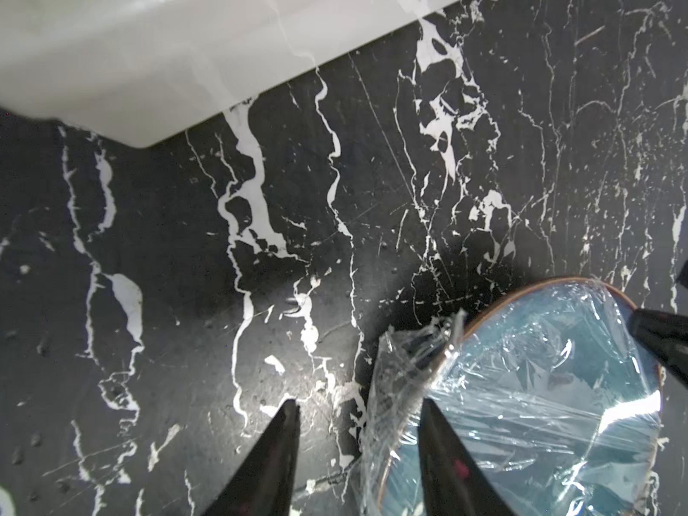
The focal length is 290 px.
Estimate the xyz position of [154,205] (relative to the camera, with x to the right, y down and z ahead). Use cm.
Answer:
(-7.3, -1.9, 11.7)

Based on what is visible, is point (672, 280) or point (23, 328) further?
point (672, 280)

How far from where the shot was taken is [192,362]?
0.424ft

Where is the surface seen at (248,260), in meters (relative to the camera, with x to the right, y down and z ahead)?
(-0.041, 0.001, 0.129)

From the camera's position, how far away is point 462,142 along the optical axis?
0.491ft

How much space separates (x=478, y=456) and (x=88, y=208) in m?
0.216

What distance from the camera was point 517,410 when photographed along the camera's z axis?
162 millimetres

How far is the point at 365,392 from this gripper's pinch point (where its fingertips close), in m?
0.063

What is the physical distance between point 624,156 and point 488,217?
11.9cm

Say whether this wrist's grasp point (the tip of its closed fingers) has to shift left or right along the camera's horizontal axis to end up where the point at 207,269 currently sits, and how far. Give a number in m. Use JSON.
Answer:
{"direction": "left", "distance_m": 0.063}

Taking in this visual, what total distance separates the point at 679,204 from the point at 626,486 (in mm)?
198

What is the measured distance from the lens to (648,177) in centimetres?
19.4

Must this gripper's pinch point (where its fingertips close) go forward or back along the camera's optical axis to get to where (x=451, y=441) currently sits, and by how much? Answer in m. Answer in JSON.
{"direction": "back", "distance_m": 0.022}

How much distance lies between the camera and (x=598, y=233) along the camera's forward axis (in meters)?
0.188

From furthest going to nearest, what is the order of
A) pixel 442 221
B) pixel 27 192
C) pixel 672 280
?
pixel 672 280 > pixel 442 221 > pixel 27 192

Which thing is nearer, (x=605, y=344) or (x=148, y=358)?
(x=148, y=358)

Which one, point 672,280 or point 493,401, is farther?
point 672,280

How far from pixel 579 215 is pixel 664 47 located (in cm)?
12.6

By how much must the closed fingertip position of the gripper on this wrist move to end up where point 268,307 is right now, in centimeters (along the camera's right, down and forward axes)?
(-4.0, -2.8, 3.9)

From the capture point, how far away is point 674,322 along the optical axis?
4.12 inches

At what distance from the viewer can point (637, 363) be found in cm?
16.8

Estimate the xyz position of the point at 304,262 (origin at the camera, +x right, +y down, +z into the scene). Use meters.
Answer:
(-0.018, 0.002, 0.136)

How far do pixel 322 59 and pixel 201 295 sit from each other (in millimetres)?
106

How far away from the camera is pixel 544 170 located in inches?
6.60

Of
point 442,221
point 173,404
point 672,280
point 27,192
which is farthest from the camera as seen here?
point 672,280

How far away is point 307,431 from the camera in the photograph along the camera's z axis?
5.89 inches

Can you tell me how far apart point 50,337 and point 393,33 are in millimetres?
184
